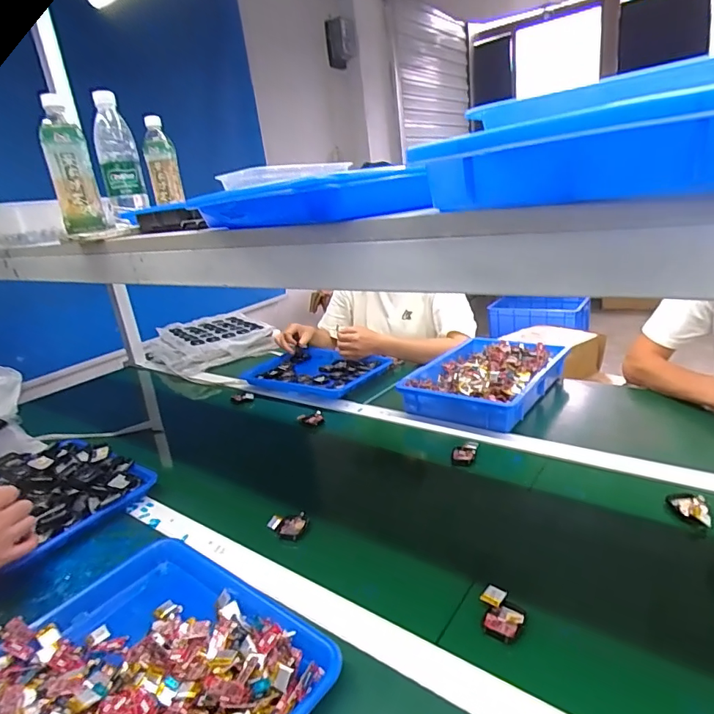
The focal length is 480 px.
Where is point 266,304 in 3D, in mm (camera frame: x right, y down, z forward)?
(-451, -261, 2375)

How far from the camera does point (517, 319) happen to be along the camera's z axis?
274.4 cm

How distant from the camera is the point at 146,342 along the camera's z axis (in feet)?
5.00

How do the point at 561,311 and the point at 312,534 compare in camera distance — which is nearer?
the point at 312,534

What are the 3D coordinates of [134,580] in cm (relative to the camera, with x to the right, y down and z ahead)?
(-27.8, 27.9, 59.7)

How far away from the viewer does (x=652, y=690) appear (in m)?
0.44

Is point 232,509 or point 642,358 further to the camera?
point 642,358

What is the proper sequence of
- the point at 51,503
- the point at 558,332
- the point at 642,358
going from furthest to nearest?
the point at 558,332, the point at 642,358, the point at 51,503

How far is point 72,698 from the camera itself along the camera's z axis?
438 mm

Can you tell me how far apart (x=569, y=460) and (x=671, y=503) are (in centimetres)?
14.4

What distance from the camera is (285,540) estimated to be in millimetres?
647

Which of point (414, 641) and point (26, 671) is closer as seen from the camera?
point (26, 671)

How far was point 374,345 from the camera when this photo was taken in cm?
117.2

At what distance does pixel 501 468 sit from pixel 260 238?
542 millimetres

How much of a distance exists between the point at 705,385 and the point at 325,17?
2.49 metres

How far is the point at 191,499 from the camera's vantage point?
0.80 metres

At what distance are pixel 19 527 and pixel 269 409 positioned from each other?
55.4 centimetres

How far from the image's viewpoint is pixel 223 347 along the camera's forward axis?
4.377 feet

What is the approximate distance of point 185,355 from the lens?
131.2 centimetres

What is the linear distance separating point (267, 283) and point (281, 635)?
34.0 centimetres

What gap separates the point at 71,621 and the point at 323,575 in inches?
11.71

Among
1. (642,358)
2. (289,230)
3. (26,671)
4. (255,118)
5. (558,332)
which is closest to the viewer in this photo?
(289,230)

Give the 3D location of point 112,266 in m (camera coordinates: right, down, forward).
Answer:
(-0.290, -0.108, 0.567)
